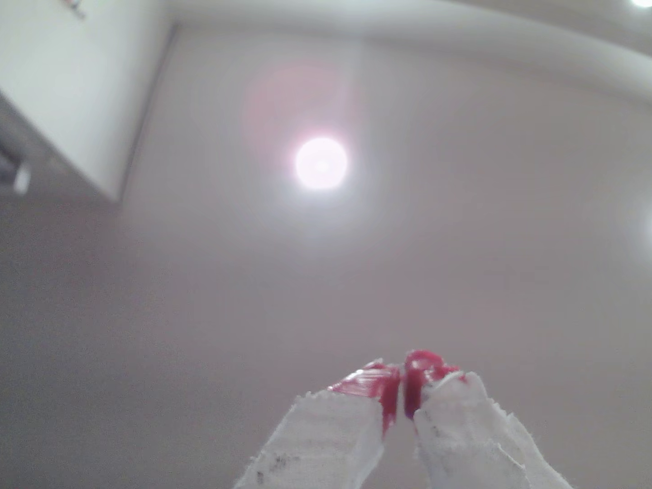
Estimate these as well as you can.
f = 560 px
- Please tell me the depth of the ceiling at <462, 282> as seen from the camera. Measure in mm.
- 882 millimeters
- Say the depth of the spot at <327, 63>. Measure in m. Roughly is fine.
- 0.94 meters
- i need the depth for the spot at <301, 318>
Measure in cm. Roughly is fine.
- 85 centimeters
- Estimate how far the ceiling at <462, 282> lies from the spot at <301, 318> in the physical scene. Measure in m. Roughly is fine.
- 0.26 meters
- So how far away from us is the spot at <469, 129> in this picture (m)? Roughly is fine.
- 0.94 meters
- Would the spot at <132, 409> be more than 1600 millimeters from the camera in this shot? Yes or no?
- No
